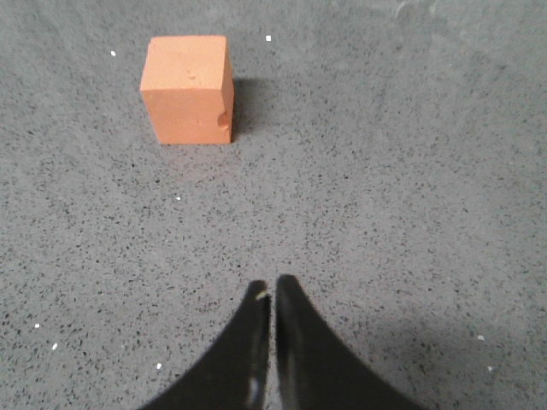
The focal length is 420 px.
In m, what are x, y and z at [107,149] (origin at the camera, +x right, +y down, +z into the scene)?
(-0.136, -0.038, 0.351)

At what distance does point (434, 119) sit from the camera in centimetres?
35.8

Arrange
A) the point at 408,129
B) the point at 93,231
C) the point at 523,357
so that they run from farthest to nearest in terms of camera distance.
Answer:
the point at 408,129, the point at 93,231, the point at 523,357

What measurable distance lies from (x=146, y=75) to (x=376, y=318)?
232 mm

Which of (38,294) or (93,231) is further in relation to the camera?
(93,231)

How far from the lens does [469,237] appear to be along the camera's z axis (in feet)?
0.979

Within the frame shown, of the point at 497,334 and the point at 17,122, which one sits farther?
the point at 17,122

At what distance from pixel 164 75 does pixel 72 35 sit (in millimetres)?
193

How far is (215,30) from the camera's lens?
43.1 cm

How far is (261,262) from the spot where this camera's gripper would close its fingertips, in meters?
0.177

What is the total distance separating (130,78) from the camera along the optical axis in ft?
1.302

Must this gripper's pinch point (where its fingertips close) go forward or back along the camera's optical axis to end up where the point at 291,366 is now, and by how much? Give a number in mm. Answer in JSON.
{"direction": "back", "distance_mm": 37}

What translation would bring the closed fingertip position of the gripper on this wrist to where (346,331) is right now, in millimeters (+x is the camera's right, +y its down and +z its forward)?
(45, 54, 150)

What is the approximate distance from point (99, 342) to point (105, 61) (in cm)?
27.0

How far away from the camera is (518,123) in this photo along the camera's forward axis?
353 mm

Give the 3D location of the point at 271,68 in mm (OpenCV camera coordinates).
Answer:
(1, -119, 398)

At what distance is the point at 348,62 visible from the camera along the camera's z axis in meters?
0.399

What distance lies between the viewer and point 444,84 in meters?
0.380

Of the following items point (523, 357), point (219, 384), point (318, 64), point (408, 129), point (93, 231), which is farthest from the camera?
point (318, 64)

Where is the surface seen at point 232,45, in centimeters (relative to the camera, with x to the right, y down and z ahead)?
(-3.8, -14.8, 41.8)

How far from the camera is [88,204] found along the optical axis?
1.057 feet

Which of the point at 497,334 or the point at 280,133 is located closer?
the point at 497,334

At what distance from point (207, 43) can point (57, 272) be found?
200mm

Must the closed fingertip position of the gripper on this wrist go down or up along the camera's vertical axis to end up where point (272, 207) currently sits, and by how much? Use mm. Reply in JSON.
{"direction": "up", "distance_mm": 23}

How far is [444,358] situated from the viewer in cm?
25.7

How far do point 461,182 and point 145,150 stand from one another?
252 millimetres

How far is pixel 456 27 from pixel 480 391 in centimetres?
33.7
